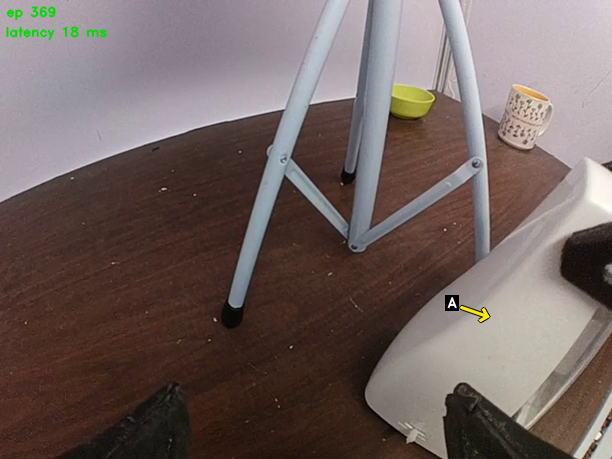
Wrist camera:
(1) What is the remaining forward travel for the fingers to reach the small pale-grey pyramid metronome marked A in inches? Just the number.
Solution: 1.3
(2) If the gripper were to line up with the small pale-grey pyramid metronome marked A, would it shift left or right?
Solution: right
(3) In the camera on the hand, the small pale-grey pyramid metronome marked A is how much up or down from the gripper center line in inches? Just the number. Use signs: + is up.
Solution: +0.3
